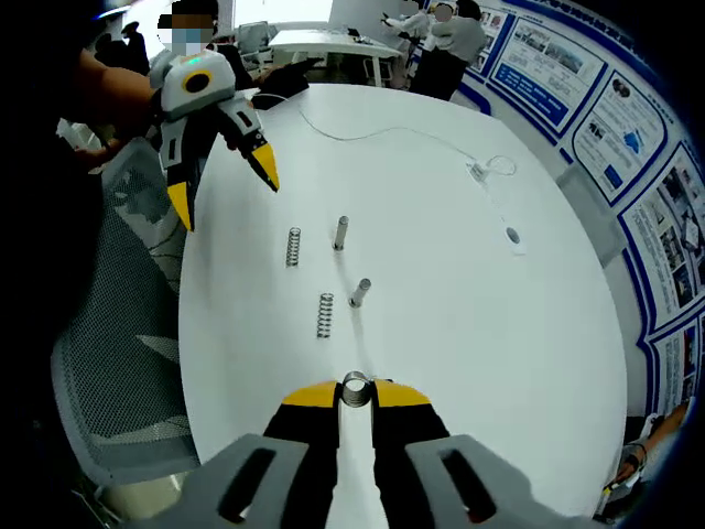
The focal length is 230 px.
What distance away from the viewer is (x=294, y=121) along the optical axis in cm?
45.0

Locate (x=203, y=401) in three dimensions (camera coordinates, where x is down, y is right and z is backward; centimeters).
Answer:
(15.0, -17.8, -19.5)

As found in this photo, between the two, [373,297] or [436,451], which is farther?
[373,297]

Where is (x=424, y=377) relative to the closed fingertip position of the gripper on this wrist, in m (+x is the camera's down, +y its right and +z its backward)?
(0.067, 0.079, -0.131)

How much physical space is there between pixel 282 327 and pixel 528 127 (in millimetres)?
2609

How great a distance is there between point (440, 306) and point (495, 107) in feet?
9.13

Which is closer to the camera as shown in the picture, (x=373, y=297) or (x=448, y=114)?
(x=373, y=297)

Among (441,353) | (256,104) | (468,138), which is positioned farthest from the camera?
(468,138)

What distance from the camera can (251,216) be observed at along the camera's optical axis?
1.028 feet

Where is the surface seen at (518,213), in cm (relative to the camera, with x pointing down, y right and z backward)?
(-14.3, 39.0, -45.1)

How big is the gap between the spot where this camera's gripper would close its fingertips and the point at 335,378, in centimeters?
13.1

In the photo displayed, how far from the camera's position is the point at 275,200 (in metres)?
0.33

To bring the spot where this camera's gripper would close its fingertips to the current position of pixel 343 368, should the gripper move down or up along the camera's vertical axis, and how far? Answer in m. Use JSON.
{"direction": "down", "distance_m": 0.047}

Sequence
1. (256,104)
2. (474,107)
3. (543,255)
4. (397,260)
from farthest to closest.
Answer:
(474,107) > (256,104) > (543,255) > (397,260)

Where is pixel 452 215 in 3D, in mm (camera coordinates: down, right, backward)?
(-103, 173, -388)

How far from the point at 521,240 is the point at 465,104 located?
114.33 inches

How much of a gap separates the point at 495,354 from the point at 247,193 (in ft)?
1.50

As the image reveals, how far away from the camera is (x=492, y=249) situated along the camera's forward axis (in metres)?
0.37

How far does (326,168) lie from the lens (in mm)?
385

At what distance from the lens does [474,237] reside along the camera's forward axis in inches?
14.77

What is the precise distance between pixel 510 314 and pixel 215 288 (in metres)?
0.44

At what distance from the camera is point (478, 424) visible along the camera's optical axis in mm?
235

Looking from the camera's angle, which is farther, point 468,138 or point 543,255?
point 468,138

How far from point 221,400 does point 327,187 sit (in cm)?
34.2

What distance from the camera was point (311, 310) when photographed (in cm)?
27.0

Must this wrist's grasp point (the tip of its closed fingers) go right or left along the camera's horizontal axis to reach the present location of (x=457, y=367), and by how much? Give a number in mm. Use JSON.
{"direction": "right", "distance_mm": 129}

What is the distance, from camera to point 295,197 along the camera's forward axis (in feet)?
1.12
